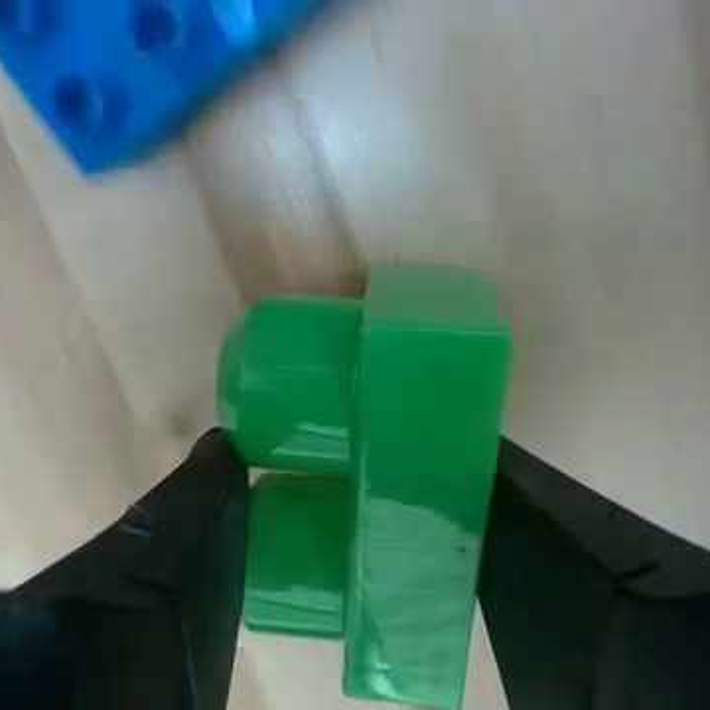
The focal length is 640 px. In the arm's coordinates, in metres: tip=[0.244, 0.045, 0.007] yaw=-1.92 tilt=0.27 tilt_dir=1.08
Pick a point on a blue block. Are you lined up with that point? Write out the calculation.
Blue block: at (117, 66)
Where the gripper would land: (367, 458)
Gap right in the picture ~ -0.037 m
Gap up in the picture ~ 0.062 m
Picture right, in the arm's axes = (cos(yaw), sin(yaw)) = (cos(-1.92), sin(-1.92)) = (-0.342, -0.940)
Picture up, in the arm's axes = (-sin(yaw), cos(yaw)) = (0.940, -0.342)
Move = gap right * picture right + gap up * picture up = -0.037 * (-0.342, -0.940) + 0.062 * (0.940, -0.342) = (0.071, 0.014) m
Target = tip + move = (0.244, 0.045) + (0.071, 0.014) = (0.315, 0.059) m
Distance to move = sqrt(0.071**2 + 0.014**2) = 0.072 m
Lined up (within 0.02 m)? 0.072 >= 0.02, so no
